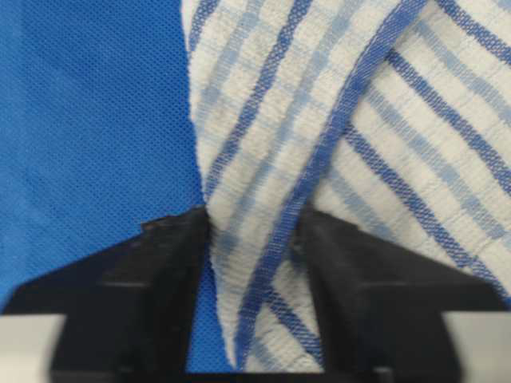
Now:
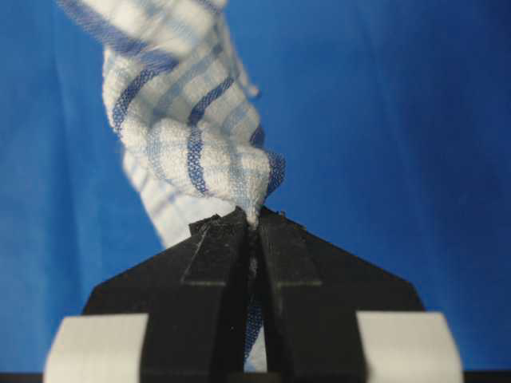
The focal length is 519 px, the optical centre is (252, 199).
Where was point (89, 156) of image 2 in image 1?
out of view
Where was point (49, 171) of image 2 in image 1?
out of view
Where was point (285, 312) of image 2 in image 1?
on the gripper
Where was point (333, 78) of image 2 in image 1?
out of view
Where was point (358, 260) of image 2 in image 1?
on the gripper
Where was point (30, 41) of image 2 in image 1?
out of view
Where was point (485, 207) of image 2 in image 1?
out of view
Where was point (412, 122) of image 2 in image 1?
out of view
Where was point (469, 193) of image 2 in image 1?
out of view
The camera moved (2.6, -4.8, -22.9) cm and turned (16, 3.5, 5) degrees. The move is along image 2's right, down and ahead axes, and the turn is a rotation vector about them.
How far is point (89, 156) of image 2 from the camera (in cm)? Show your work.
Match in image 1: out of view, so can't triangulate
Depth by eye ≈ 43.4 cm
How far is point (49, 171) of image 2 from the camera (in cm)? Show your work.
Match in image 1: out of view, so can't triangulate
Depth by eye ≈ 42.9 cm
